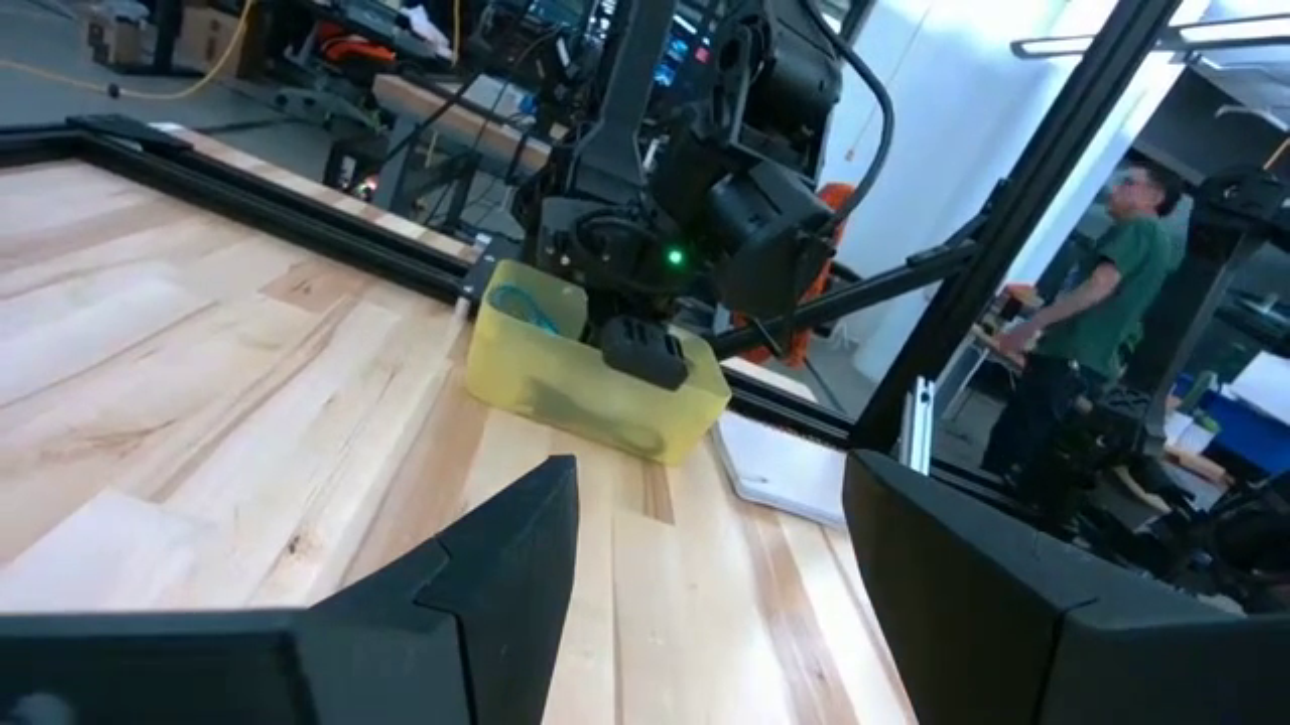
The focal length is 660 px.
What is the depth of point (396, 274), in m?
0.547
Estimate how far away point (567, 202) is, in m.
0.433
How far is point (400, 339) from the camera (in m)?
0.465
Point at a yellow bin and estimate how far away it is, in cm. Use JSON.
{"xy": [539, 375], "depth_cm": 43.7}
